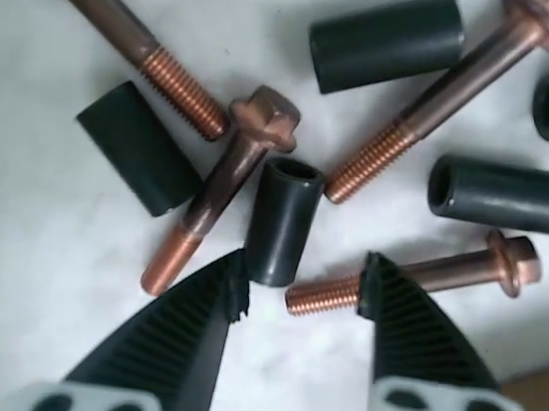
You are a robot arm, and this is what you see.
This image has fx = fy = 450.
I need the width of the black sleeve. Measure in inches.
It's about 0.7 inches across.
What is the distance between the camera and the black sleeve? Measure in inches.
Depth: 5.0 inches.
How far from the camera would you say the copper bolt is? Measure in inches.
Roughly 5.3 inches.
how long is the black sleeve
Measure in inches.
It measures roughly 1.5 inches.
